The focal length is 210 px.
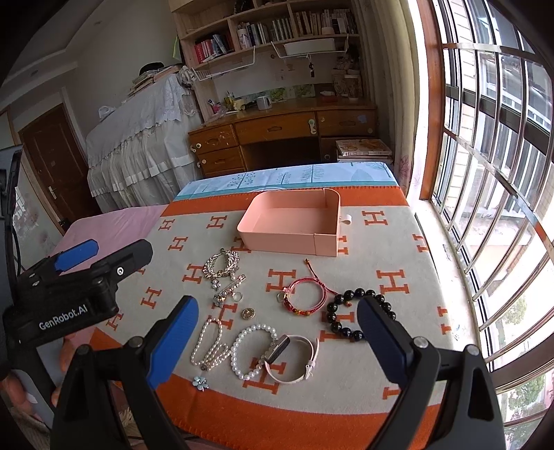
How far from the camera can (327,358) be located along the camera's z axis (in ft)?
0.749

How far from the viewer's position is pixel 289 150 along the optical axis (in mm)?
1446

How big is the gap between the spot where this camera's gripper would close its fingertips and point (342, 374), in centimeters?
16.9

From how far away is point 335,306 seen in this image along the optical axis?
26.7cm

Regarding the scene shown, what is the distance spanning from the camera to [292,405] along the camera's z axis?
0.631ft

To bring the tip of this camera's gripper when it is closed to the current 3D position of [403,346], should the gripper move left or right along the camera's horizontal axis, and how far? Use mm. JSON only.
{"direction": "right", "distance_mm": 48}

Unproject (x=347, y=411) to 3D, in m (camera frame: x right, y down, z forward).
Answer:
(0.080, 0.198, 0.173)

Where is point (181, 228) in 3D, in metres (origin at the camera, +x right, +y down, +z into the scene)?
(-0.246, -0.026, 0.502)

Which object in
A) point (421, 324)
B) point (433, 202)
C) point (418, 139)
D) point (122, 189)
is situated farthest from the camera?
point (122, 189)

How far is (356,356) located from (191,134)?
145.4 cm

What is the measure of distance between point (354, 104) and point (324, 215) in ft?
3.148

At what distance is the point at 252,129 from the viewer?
1.138 metres

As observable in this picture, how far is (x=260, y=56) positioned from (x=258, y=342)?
1769 millimetres

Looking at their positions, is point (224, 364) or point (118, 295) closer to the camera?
point (224, 364)

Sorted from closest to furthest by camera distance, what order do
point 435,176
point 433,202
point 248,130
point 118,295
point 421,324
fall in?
point 421,324, point 118,295, point 435,176, point 433,202, point 248,130

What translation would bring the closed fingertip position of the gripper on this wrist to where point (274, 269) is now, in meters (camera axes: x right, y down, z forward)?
(-0.007, 0.016, 0.220)

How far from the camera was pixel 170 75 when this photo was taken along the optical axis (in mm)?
1033

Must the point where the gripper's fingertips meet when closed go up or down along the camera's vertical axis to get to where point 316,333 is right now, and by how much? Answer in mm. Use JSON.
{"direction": "down", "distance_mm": 89}

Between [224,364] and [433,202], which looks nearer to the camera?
[224,364]

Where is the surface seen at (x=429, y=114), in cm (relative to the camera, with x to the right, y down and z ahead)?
(63.8, -51.9, 60.1)

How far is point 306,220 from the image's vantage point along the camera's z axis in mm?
418

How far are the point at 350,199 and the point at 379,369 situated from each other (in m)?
0.344

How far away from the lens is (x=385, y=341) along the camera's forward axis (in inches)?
2.99

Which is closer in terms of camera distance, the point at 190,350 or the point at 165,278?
the point at 190,350

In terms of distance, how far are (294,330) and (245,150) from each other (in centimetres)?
125.2

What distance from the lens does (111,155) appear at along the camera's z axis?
137.3 centimetres

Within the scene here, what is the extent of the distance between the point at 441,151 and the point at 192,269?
1.052m
